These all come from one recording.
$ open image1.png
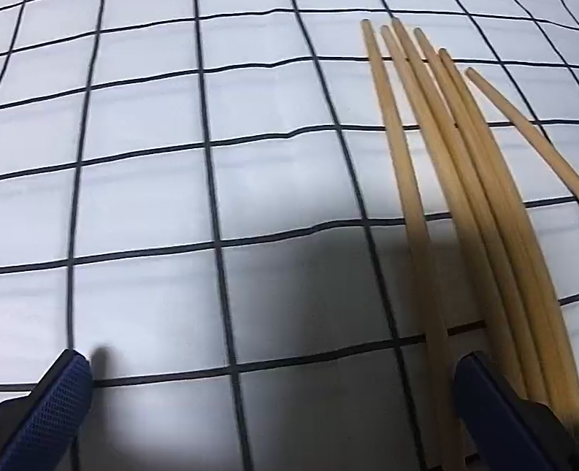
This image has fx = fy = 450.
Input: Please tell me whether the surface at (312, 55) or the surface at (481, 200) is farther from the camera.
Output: the surface at (312, 55)
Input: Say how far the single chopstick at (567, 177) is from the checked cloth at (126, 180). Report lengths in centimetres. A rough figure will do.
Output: 17 cm
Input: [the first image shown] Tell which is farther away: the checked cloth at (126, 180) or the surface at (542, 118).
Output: the surface at (542, 118)
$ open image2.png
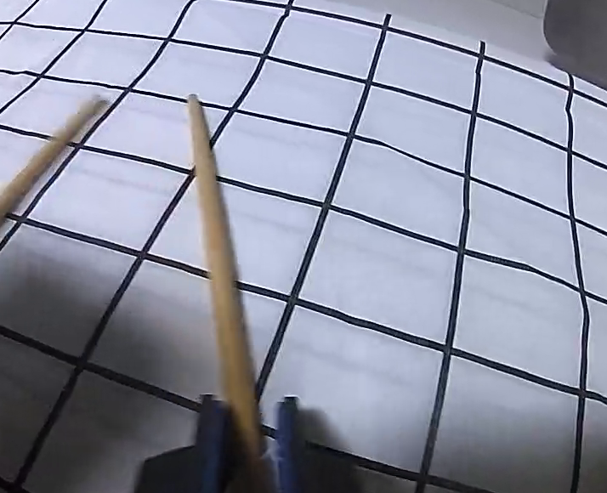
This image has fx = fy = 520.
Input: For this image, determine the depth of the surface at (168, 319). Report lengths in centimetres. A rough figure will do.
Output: 14 cm
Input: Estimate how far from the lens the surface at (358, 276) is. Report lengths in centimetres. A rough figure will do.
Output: 16 cm
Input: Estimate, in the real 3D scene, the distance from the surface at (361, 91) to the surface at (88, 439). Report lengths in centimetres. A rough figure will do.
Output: 17 cm
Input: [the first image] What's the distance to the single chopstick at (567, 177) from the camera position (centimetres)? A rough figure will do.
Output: 16 cm
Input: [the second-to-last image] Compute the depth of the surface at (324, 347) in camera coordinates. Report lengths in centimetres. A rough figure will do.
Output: 12 cm
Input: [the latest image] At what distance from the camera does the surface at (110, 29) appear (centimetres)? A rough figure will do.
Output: 23 cm
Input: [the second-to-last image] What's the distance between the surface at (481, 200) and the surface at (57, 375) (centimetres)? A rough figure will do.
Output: 14 cm
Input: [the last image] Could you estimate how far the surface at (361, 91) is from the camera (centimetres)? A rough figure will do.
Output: 21 cm
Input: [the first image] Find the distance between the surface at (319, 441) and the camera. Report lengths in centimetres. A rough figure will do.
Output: 11 cm
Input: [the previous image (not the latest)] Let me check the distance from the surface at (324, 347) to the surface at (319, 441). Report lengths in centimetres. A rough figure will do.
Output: 3 cm
